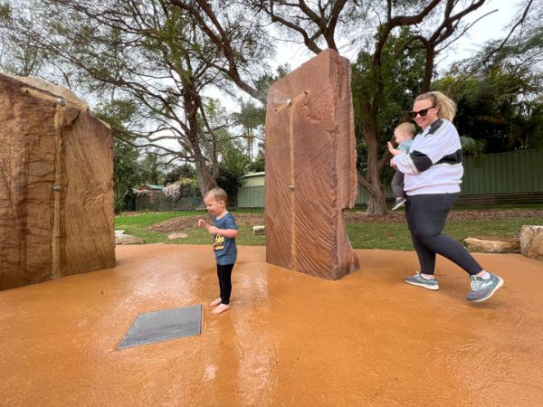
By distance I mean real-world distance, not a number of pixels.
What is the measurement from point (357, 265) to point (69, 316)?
8.47ft

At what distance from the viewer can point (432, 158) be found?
2.06 m

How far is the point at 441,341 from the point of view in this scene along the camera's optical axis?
1464 millimetres

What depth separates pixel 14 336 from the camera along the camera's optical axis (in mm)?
1640

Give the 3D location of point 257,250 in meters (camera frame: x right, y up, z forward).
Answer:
(-0.23, -0.75, 4.44)

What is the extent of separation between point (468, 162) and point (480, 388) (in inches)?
518

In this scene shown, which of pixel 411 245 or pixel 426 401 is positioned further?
pixel 411 245

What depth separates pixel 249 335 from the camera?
5.26 feet

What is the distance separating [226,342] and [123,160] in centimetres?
1816

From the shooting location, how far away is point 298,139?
3041mm

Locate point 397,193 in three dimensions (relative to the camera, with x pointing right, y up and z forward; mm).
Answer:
(1102, 91, 2396)

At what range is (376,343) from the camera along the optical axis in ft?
4.82

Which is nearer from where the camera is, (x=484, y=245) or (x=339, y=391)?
(x=339, y=391)

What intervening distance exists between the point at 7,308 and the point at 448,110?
3764 millimetres

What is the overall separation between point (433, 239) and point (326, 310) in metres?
0.98

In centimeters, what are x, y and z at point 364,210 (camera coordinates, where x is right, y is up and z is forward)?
(416, -30, 1232)

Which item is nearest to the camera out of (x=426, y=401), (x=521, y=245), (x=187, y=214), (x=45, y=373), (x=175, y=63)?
(x=426, y=401)

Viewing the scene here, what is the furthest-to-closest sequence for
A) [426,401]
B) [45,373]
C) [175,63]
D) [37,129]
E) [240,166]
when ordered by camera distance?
[240,166] → [175,63] → [37,129] → [45,373] → [426,401]

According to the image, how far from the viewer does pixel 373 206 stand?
914cm

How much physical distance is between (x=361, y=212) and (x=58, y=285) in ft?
32.4

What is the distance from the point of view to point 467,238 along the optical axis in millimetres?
4211

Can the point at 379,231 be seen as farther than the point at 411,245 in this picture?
Yes

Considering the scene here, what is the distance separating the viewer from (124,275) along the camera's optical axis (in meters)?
3.04
